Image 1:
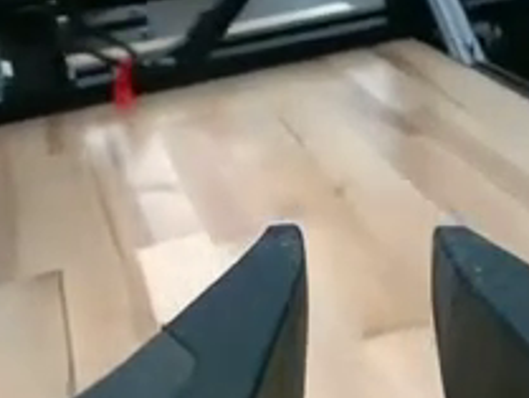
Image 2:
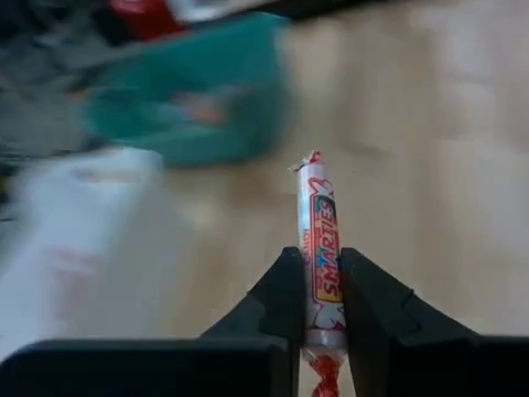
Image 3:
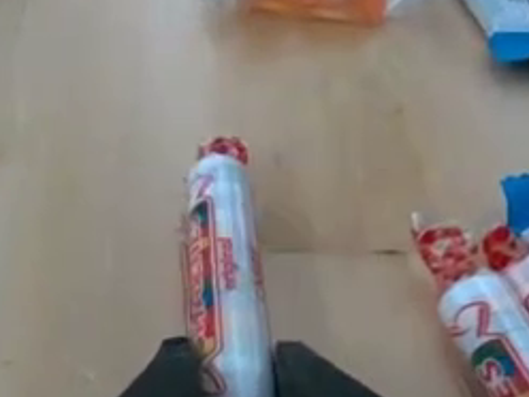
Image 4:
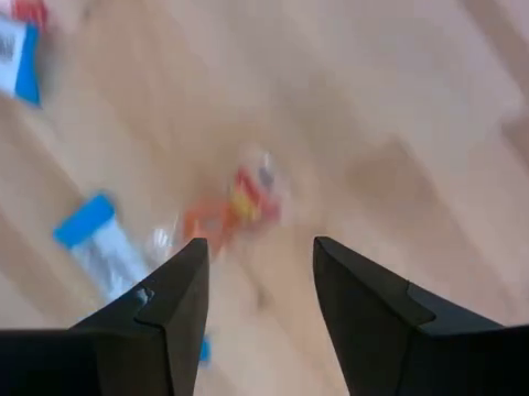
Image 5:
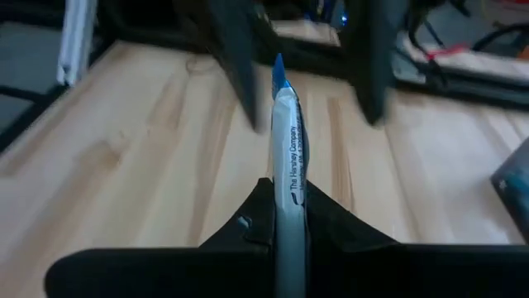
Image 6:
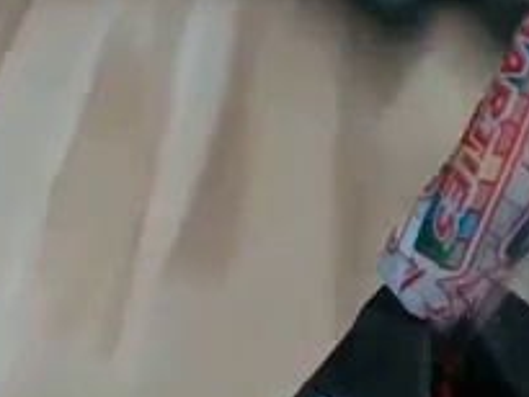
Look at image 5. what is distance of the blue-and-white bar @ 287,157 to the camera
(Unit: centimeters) 8.7 cm
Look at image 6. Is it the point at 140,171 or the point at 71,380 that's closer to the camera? the point at 71,380
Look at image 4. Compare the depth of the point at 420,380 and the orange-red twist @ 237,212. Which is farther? the orange-red twist @ 237,212
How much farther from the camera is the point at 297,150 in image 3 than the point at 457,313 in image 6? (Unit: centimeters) 7.1 cm
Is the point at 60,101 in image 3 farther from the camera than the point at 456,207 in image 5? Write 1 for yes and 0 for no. 0
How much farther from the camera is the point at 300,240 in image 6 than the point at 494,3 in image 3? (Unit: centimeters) 19.6 cm
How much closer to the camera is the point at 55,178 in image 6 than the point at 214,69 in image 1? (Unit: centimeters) 36.3 cm
